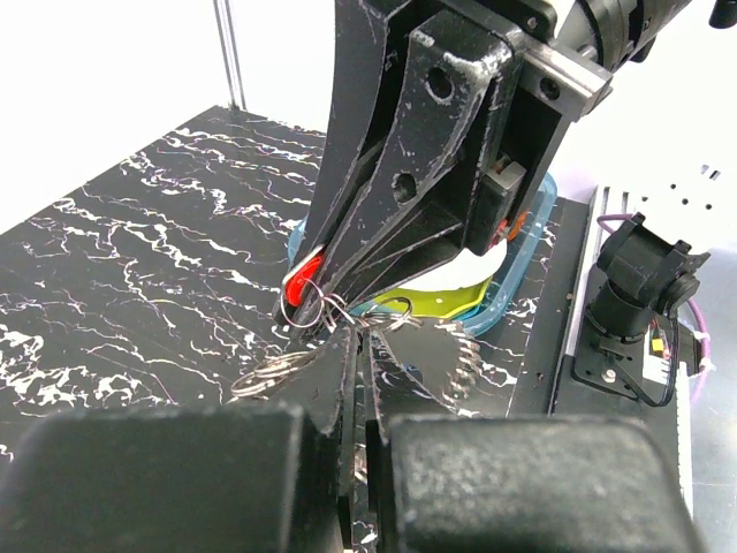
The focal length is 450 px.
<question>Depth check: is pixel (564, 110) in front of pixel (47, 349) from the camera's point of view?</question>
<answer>yep</answer>
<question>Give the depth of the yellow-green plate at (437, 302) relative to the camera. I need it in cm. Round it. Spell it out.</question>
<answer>forty-eight centimetres</answer>
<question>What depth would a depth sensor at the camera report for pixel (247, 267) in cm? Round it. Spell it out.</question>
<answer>fifty-nine centimetres</answer>
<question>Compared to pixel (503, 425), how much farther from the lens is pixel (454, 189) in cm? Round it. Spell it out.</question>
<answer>twelve centimetres</answer>
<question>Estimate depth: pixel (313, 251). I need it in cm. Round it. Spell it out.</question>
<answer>sixteen centimetres</answer>
